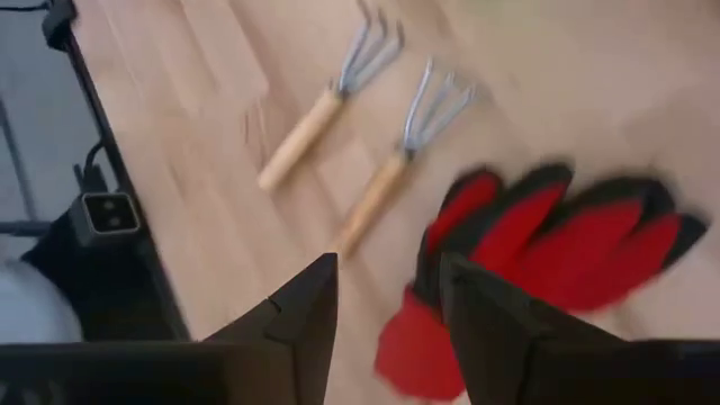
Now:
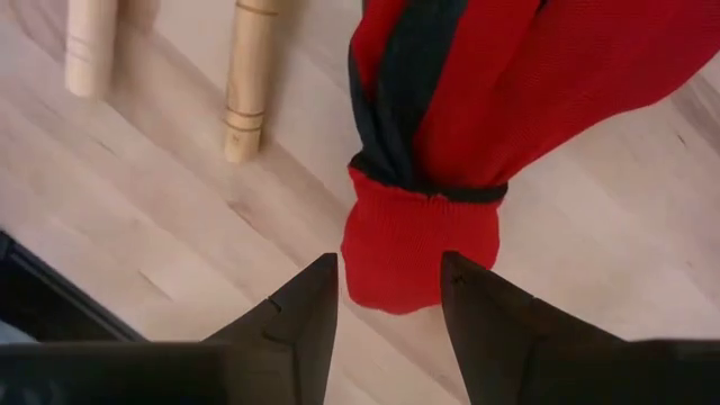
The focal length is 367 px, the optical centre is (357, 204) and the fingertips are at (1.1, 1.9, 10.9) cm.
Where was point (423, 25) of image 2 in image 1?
[465, 232]
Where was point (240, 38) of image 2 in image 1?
[368, 194]
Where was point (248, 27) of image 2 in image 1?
[377, 188]
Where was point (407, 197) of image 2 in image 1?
[434, 316]
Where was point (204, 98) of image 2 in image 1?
[329, 215]
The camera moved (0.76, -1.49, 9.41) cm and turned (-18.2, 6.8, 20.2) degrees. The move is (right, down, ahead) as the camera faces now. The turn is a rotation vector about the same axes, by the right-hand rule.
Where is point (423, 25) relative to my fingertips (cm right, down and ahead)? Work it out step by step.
Match in image 1: (465, 232)
Lens distortion: small
With the camera's turn undone = (465, 232) rotated by (18.2, -6.8, -20.2) degrees = (405, 84)
Shift in y = 84 - 25 = 59 px
Pixels from centre = 84 - 204 = -120 px
Depth = (focal length × move down - pixels from centre × move ahead) / shift = (367 × (-1.49) - (-120) × 9.41) / 59 = (-546.83 - (-1129.2)) / 59 = 582.37 / 59 = 9.9 cm
Right of the camera = (x - centre x) × depth / focal length = (423 - 357) × 9.9 / 367 = 1.8 cm
Down from the camera = (y - centre y) × depth / focal length = (25 - 204) × 9.9 / 367 = -4.8 cm
From the fingertips = (right, down, depth) - fingertips = (1.8, -4.8, 9.9) - (1.1, 1.9, 10.9) = (0.7, -6.7, -1.0) cm
Between the fingers? no
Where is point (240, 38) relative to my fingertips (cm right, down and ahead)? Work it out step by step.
Match in image 1: (368, 194)
Lens distortion: small
With the camera's turn undone = (368, 194) rotated by (18.2, -6.8, -20.2) degrees = (298, 79)
Shift in x = 298 - 240 = 58 px
Pixels from centre = 298 - 357 = -59 px
Depth = (focal length × move right - pixels from centre × move ahead) / shift = (367 × 0.76 - (-59) × 9.41) / 58 = (278.92 - (-555.19)) / 58 = 834.11 / 58 = 14.4 cm
Right of the camera = (x - centre x) × depth / focal length = (240 - 357) × 14.4 / 367 = -4.6 cm
Down from the camera = (y - centre y) × depth / focal length = (38 - 204) × 14.4 / 367 = -6.5 cm
From the fingertips = (right, down, depth) - fingertips = (-4.6, -6.5, 14.4) - (1.1, 1.9, 10.9) = (-5.7, -8.4, 3.5) cm
Between the fingers? no
